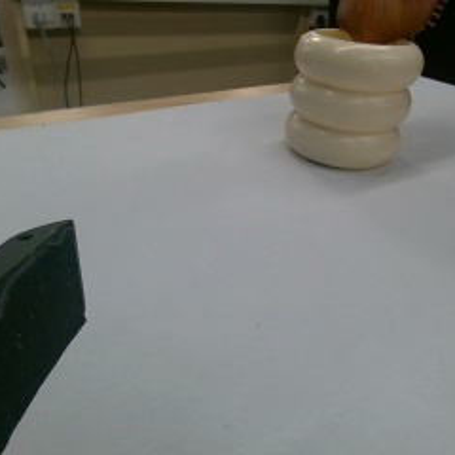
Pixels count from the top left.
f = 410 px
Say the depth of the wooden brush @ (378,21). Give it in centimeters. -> 32.6 cm
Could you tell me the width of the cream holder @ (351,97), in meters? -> 0.097 m
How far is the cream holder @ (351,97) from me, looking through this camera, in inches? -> 12.6 in
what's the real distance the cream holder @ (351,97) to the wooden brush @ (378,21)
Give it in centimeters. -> 6.8 cm
